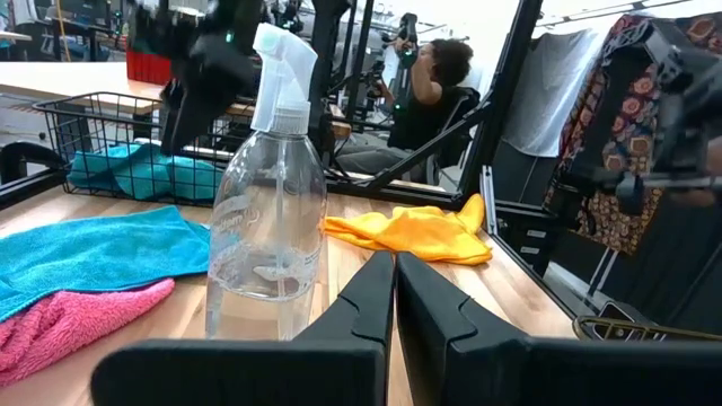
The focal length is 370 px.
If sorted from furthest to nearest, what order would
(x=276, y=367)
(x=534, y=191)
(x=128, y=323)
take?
(x=534, y=191) > (x=128, y=323) > (x=276, y=367)

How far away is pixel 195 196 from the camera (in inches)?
22.71

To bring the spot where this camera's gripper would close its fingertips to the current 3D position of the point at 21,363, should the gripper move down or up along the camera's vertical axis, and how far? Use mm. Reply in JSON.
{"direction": "down", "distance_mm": 93}

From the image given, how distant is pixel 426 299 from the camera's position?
7.4 centimetres

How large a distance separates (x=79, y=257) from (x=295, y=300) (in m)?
0.244

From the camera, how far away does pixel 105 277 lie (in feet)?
1.107

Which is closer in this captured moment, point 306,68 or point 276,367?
point 276,367

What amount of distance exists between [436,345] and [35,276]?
1.291 ft

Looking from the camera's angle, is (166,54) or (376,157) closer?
(166,54)

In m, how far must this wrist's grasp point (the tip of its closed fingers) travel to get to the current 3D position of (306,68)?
0.179

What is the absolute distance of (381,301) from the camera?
0.072m

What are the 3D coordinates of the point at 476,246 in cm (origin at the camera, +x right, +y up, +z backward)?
(18.9, -6.8, -61.2)

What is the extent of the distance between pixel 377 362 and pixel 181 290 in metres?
0.400

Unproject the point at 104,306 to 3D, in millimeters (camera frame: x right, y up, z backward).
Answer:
(-213, -82, -296)

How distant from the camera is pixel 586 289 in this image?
7.882ft

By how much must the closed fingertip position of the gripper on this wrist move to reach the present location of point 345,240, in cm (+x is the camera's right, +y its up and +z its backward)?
(-3.8, -3.6, -46.4)

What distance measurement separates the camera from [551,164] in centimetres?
299.2

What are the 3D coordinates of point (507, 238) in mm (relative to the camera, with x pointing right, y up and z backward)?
(339, -77, -861)

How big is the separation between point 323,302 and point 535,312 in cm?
27.8

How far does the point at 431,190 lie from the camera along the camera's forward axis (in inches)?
34.29

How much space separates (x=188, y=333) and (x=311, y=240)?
15.9cm

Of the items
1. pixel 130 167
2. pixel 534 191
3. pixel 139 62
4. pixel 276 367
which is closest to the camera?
pixel 276 367

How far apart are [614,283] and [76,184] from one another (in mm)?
2683

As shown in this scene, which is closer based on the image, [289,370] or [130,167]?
[289,370]

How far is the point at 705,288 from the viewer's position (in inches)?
69.09

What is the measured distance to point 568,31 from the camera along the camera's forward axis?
3052mm

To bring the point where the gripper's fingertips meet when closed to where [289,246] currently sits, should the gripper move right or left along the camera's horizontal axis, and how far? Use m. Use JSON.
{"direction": "left", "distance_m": 0.062}
